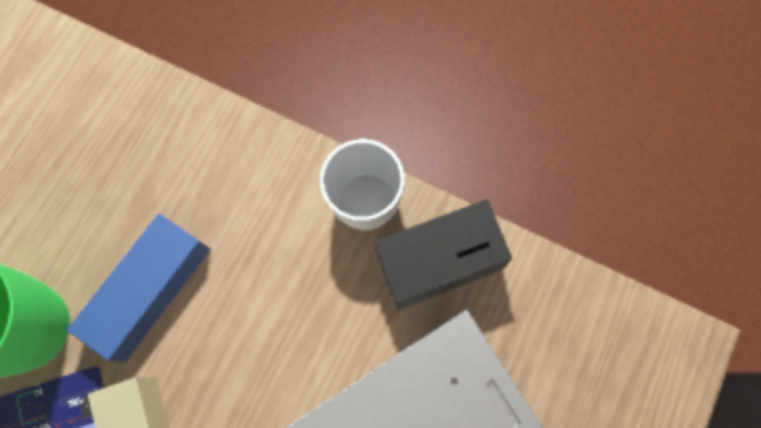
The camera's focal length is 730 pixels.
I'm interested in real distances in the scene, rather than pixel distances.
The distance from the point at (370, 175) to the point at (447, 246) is 9.6 cm.
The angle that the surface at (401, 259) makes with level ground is 0 deg.
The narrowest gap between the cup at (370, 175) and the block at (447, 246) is 1.2 cm.
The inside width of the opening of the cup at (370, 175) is 5.3 cm.
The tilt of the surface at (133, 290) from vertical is 90 deg.
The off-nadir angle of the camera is 13 deg.
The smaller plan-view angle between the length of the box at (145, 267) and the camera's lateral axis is 56 deg.
